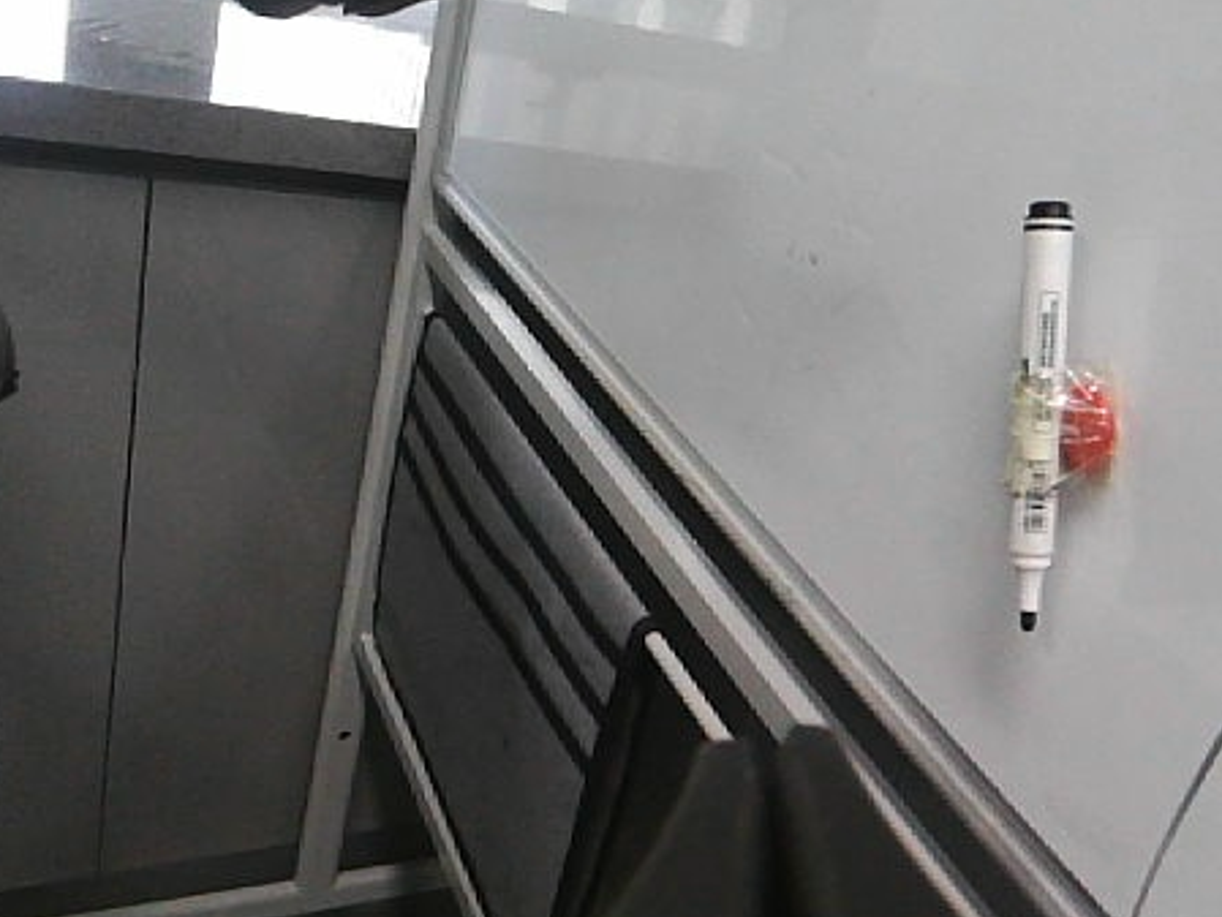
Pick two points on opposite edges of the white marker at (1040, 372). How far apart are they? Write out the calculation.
Actual size ≈ 13.5 cm
Edges: (1027, 630), (1050, 203)
Apparent size = √((1050 − 1027)² + (630 − 203)²) = 428 px
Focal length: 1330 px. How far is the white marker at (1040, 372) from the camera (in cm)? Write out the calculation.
Depth = focal length × actual size ÷ apparent size = 1330 × 13.5 ÷ 428 = 42.0 cm
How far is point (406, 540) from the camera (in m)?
1.01
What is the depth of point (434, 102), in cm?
94.2
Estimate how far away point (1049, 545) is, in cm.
42.3
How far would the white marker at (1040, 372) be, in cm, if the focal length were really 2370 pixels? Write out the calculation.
Depth = focal length × actual size ÷ apparent size = 2370 × 13.5 ÷ 428 = 74.8 cm
